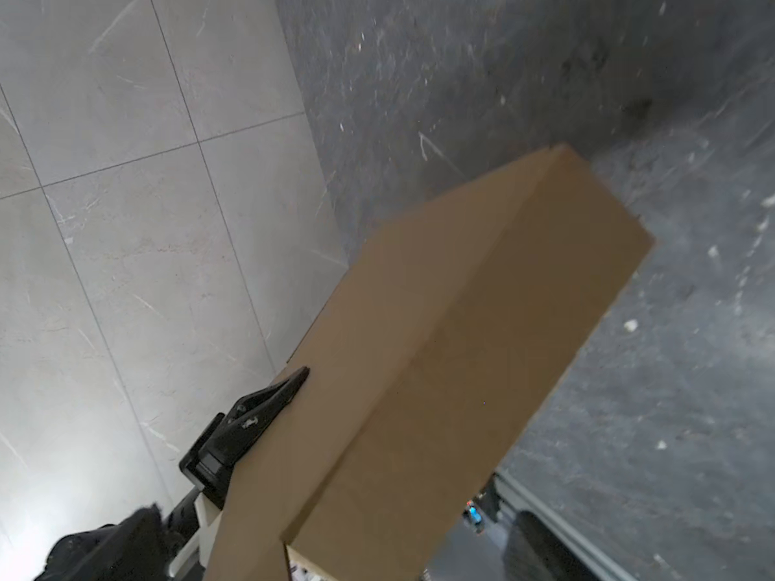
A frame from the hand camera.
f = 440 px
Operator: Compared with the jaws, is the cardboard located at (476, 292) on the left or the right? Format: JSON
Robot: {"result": "right"}
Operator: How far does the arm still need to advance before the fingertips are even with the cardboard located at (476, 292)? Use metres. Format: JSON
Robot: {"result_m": 0.073}
